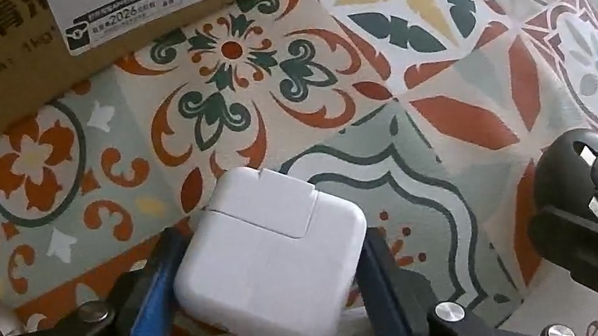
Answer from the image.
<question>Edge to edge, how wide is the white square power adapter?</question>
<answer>4.2 centimetres</answer>
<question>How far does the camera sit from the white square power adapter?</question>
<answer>9.4 centimetres</answer>
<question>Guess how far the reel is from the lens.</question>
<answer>10.2 centimetres</answer>
